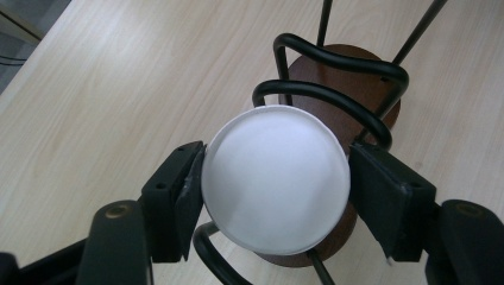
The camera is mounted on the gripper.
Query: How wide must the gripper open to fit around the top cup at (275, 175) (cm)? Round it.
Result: 5 cm
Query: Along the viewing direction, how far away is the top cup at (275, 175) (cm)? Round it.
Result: 8 cm
